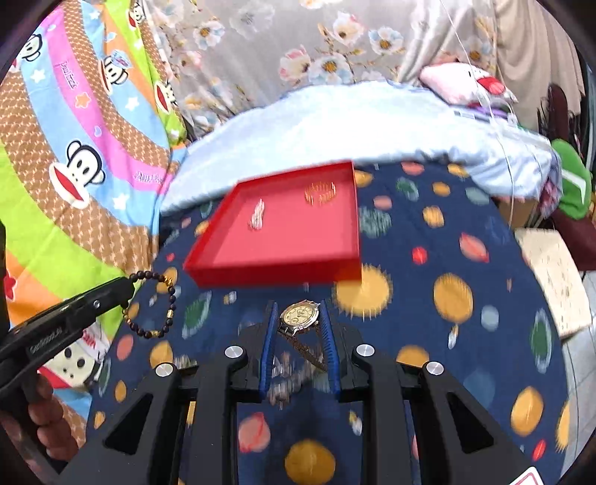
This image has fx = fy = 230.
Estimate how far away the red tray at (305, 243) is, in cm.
37.1
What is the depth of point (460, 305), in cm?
20.2
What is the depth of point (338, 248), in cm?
31.4
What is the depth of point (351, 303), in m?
0.248
